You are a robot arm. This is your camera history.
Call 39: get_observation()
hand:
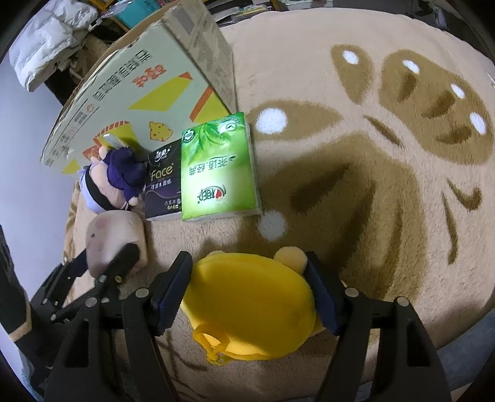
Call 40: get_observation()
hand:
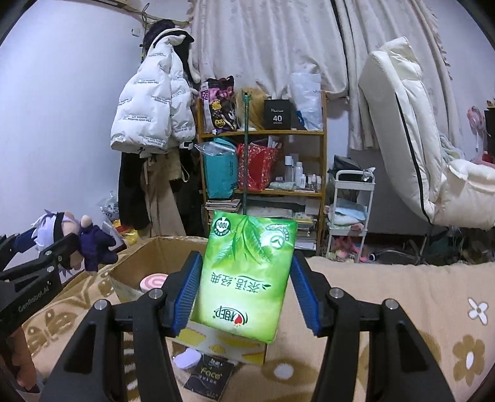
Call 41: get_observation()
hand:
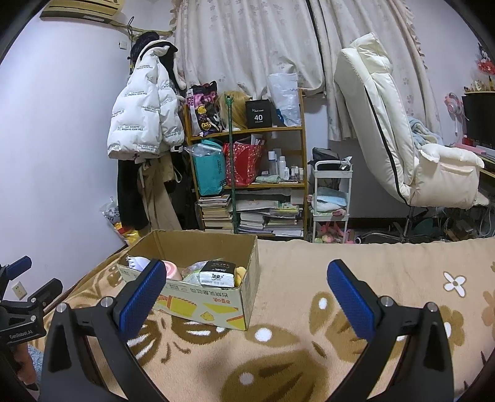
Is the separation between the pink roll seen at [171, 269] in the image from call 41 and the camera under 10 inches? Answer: Nope.
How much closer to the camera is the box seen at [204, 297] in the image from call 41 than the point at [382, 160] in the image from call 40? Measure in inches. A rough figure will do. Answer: 31 inches.
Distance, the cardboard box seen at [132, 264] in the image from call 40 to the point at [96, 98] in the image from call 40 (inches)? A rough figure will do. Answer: 48 inches.
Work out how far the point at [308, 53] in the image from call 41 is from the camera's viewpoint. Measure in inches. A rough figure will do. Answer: 35 inches.
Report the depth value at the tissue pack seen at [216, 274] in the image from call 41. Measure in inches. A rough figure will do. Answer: 9 inches.
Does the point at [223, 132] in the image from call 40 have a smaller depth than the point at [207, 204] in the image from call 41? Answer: Yep.
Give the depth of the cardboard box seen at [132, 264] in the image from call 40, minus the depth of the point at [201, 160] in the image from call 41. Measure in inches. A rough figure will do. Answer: -30 inches.
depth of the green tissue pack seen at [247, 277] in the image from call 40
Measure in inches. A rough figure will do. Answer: 4 inches.
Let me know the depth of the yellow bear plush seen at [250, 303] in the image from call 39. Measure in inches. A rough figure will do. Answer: 3 inches.
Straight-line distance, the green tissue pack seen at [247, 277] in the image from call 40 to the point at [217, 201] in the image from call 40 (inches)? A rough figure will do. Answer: 41 inches.
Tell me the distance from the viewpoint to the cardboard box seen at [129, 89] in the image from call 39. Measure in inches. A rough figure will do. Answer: 4 inches.
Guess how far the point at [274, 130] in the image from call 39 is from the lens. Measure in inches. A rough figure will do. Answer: 6 inches.
